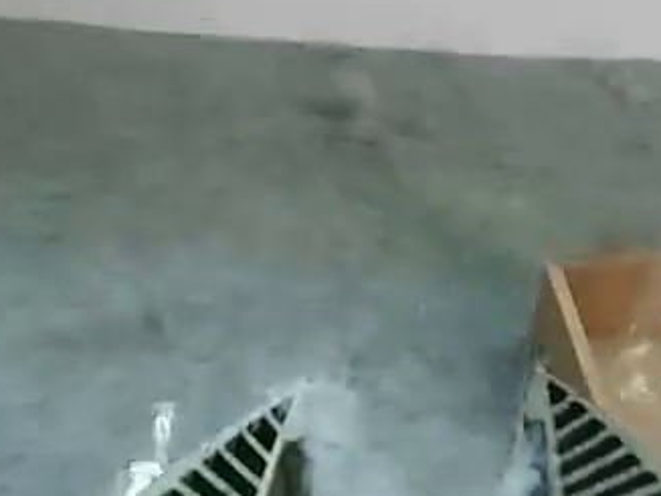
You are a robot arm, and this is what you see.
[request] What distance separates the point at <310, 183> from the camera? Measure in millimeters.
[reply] Close to 411 millimeters.
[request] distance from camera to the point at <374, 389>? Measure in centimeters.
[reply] Roughly 33.4 centimeters from the viewpoint.
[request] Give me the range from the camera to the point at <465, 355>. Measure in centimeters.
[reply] Looks like 34.6 centimeters.
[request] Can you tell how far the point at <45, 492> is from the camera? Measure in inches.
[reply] Roughly 11.9 inches.
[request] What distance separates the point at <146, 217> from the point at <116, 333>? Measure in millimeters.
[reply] About 63 millimeters, straight-line.
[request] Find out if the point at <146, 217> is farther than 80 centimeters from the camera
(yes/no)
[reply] no
